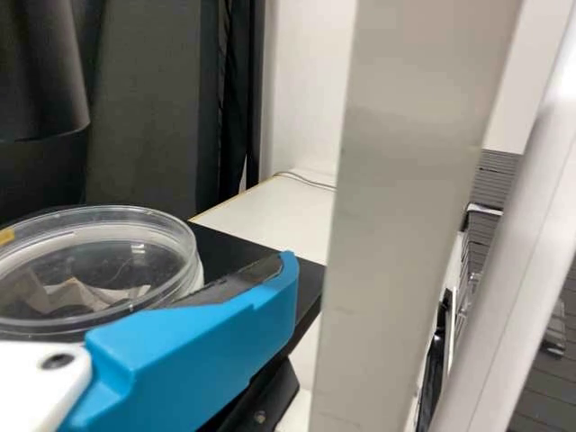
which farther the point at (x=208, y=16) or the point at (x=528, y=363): the point at (x=208, y=16)
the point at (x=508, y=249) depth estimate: 12 centimetres
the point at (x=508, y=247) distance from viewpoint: 12 centimetres
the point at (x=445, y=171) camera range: 7 centimetres
